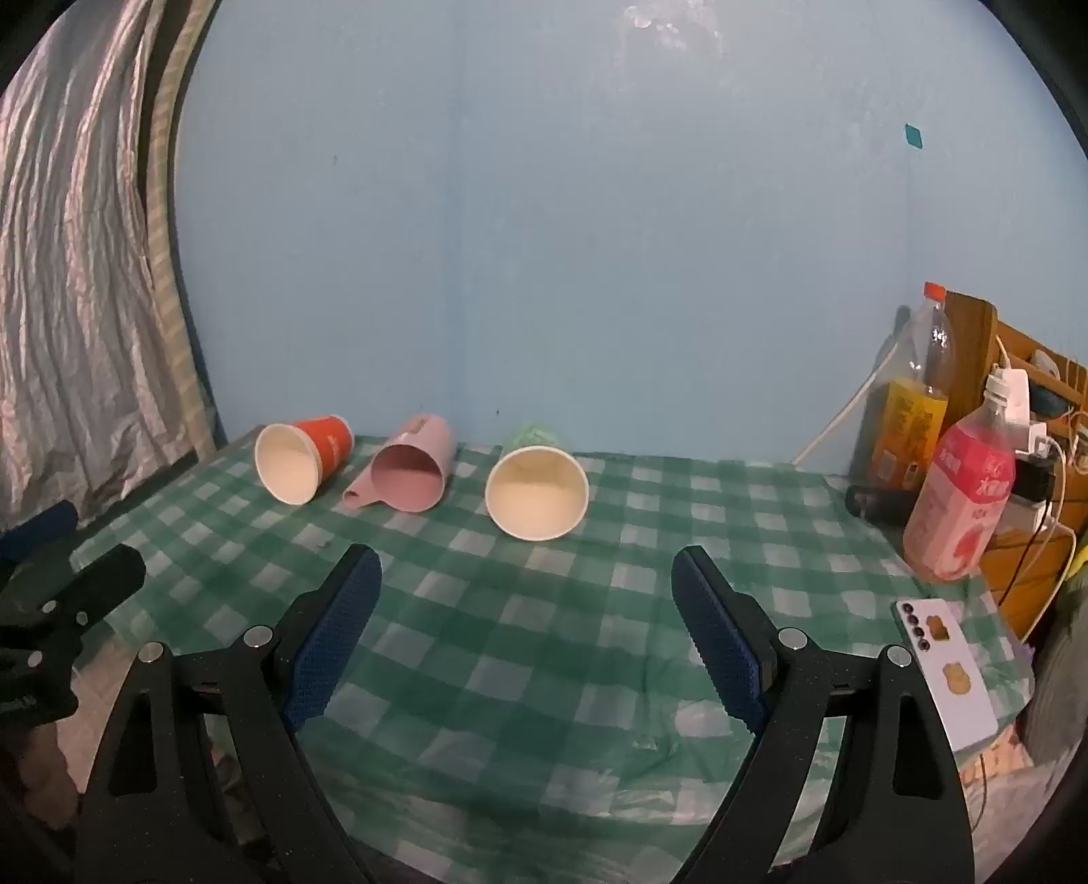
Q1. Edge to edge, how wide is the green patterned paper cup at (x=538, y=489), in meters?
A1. The true width of the green patterned paper cup at (x=538, y=489) is 0.087 m.

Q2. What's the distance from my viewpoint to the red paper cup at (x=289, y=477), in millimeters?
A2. Measured from the camera, the red paper cup at (x=289, y=477) is 411 mm away.

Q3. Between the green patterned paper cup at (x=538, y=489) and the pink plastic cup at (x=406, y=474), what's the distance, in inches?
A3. The straight-line distance between the green patterned paper cup at (x=538, y=489) and the pink plastic cup at (x=406, y=474) is 5.4 in.

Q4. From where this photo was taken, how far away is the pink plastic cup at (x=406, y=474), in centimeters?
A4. The pink plastic cup at (x=406, y=474) lies at roughly 41.8 cm from the camera.

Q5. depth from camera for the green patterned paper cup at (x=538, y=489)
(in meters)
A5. The green patterned paper cup at (x=538, y=489) sits 0.395 m from the camera.

